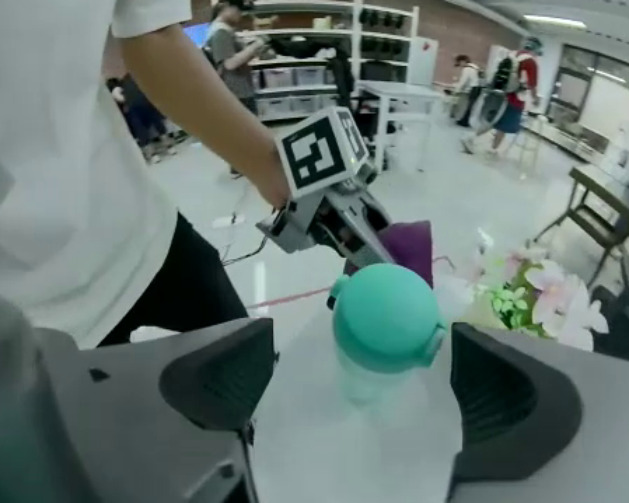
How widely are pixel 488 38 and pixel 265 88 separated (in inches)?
199.93

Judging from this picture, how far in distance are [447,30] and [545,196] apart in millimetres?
3980

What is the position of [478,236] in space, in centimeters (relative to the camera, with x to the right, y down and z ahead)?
(117.0, -8.1, 124.9)

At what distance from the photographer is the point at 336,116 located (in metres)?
0.153

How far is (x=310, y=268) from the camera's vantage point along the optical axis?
128.1cm

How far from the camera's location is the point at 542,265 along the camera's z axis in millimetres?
156

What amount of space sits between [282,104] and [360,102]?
161.2cm

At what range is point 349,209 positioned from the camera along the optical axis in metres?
0.196

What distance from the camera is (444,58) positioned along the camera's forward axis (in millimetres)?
2745

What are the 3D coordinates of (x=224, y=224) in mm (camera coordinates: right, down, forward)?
(-675, -186, 1586)

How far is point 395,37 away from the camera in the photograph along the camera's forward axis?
2161 millimetres

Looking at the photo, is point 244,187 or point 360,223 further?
point 244,187

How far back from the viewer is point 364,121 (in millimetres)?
1769

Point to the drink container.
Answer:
[387, 317]

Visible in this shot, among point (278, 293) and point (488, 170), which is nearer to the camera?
point (278, 293)

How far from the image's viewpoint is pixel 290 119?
3084mm

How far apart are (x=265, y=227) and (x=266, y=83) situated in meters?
3.556

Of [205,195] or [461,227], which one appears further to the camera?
[205,195]
